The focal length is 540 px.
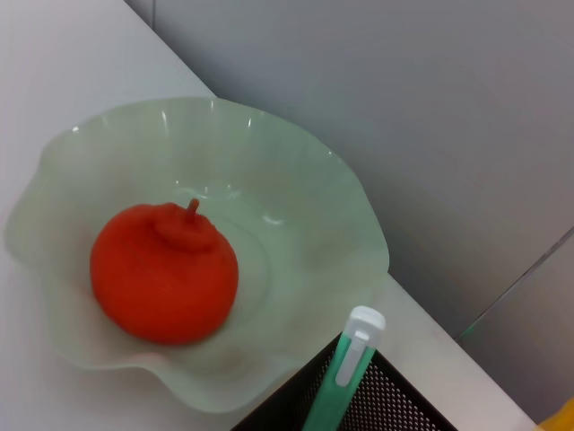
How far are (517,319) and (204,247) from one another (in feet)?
0.803

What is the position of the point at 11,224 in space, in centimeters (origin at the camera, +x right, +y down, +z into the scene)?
(-14.9, 0.4, 29.0)

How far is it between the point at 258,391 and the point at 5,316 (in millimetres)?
157

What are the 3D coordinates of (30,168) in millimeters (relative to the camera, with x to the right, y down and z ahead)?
(-182, -34, 381)

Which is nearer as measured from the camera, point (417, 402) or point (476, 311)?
point (417, 402)

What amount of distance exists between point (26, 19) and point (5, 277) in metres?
0.262

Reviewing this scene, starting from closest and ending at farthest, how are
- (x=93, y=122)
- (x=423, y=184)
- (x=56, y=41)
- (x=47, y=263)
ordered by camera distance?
(x=47, y=263)
(x=93, y=122)
(x=423, y=184)
(x=56, y=41)

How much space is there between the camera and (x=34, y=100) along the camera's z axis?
1.380 feet

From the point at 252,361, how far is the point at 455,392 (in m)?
0.135

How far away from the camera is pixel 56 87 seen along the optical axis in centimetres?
43.4

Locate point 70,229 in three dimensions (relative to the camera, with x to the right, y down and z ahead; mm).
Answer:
(-129, 7, 318)

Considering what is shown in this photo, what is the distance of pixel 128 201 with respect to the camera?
363mm

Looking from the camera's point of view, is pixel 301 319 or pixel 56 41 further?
pixel 56 41

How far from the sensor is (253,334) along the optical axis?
0.338 meters

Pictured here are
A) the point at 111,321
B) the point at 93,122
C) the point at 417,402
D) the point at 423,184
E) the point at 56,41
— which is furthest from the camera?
the point at 56,41

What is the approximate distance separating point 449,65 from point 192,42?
253mm

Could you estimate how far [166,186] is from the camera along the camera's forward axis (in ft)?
1.254

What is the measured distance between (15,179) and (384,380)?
28.4cm

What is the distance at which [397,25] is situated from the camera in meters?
0.346

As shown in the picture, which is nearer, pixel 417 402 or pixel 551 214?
pixel 417 402

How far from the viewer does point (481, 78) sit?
0.328 metres

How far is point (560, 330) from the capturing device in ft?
1.251

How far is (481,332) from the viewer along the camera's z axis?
0.432 m
